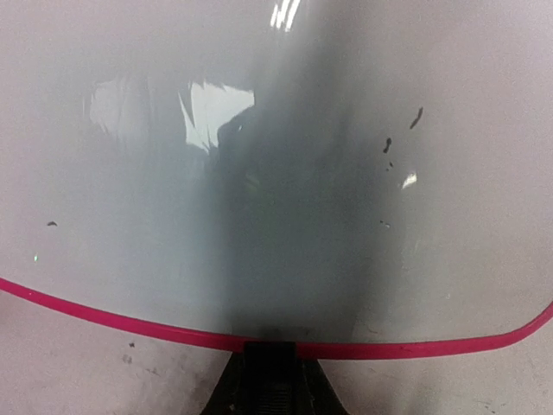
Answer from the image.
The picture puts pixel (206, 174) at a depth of 11cm.
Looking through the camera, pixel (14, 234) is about 11cm away.
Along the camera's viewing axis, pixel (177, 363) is 10cm out.
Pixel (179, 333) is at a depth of 10cm.
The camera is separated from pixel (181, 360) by 10cm.
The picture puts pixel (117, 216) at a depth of 11cm.
